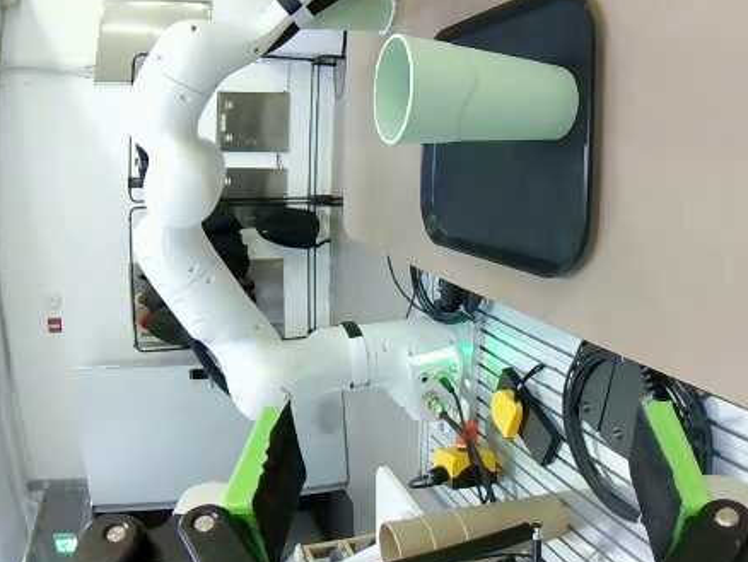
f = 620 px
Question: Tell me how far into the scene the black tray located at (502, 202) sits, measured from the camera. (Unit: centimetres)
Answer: 63.7 centimetres.

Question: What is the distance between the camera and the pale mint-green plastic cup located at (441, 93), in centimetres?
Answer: 44.8 centimetres.

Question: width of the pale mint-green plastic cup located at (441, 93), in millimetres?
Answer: 73 millimetres.

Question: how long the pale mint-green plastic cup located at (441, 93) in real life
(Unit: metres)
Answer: 0.171 metres.

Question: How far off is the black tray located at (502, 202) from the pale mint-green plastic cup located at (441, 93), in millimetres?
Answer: 210 millimetres.

